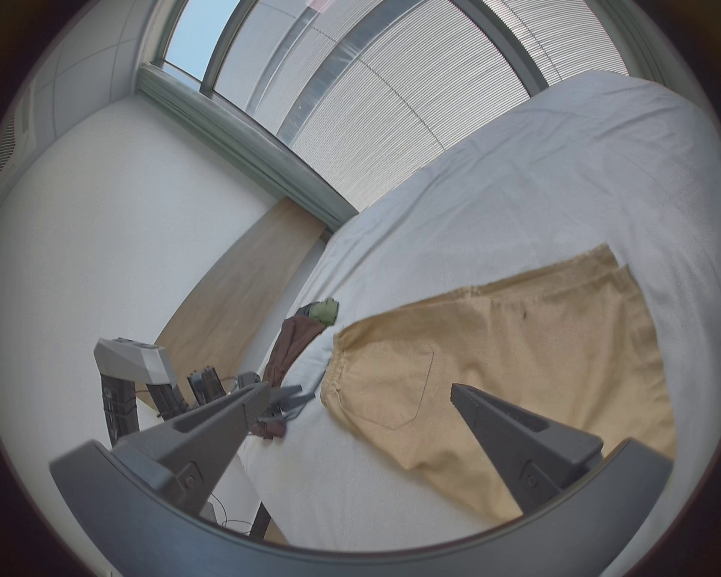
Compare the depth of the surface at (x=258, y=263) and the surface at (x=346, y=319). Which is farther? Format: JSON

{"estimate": "surface at (x=258, y=263)"}

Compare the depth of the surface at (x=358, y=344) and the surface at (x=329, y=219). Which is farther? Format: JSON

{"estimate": "surface at (x=329, y=219)"}

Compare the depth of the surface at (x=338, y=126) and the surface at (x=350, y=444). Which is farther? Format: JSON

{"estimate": "surface at (x=338, y=126)"}

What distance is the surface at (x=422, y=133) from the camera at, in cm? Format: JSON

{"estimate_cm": 87.7}

